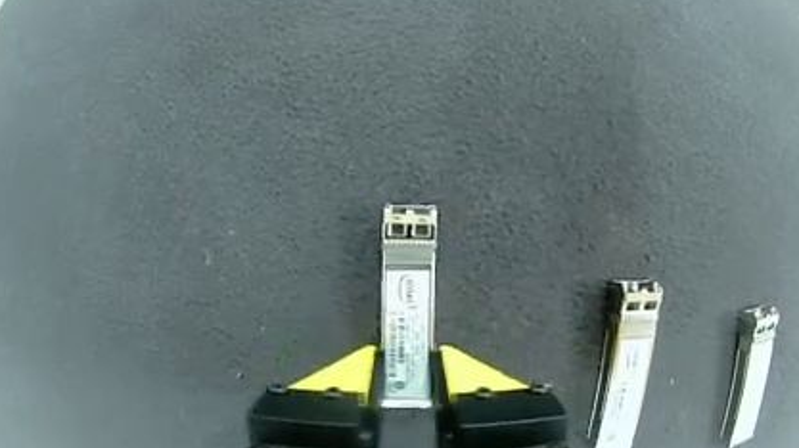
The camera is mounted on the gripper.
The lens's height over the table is 0.114m.
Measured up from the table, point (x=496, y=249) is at 0.000m.
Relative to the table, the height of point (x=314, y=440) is 0.040m.
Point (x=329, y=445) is 0.040m above the table.
